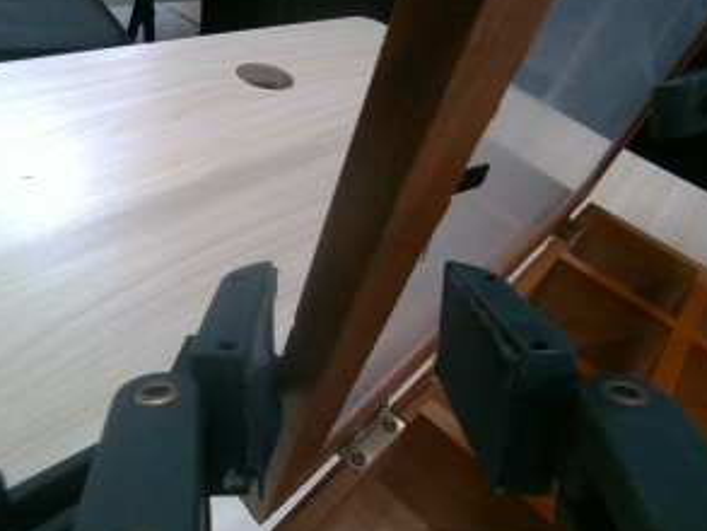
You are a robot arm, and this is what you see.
Range to point (37, 129) in cm? Roughly is fine. 30 centimetres
How far is point (165, 368) away from point (37, 129) in cm? Roughly is fine. 19 centimetres
Tell me the distance from the viewpoint to point (597, 406). Give it in cm. Roughly is fine. 7 centimetres
What's the distance from my viewpoint to point (165, 368) in cm? Roughly is fine. 21 centimetres
I'm trying to figure out if point (676, 107) or point (326, 488) is closer to the camera. Which? point (326, 488)
